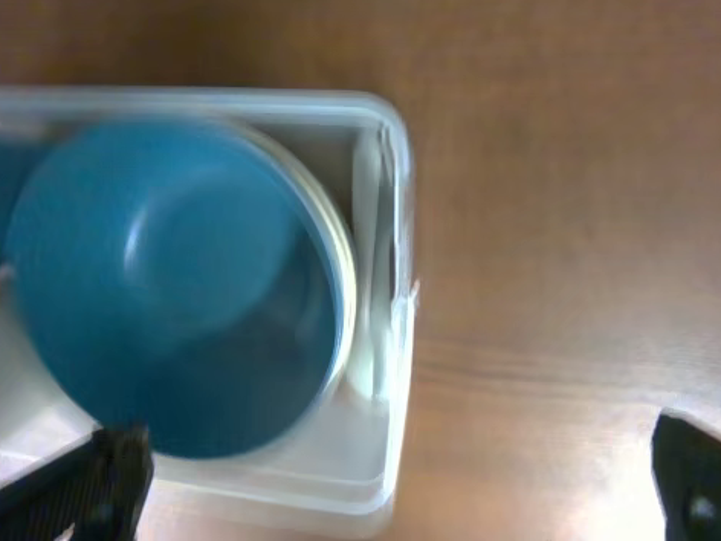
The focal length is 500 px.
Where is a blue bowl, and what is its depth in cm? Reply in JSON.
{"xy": [176, 281], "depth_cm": 29.8}
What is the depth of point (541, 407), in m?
0.301
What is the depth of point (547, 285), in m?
0.285
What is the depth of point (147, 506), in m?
0.378
